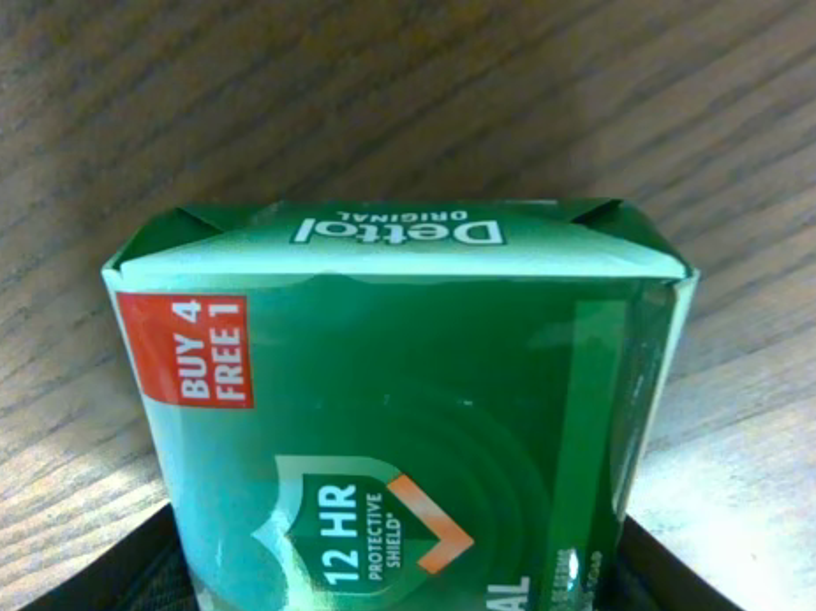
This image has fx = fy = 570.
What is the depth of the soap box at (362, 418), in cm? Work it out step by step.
True size ~ 5.2 cm
Edge pixels: (150, 421), (652, 415)
Size in pixels = sqrt((652 - 150)**2 + (421 - 415)**2) = 502 px
Depth = focal length * true size / size in pixels = 570 * 5.2 / 502 = 5.9 cm
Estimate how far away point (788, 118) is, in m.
0.07
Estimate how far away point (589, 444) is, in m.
0.06
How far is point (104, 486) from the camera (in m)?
0.10
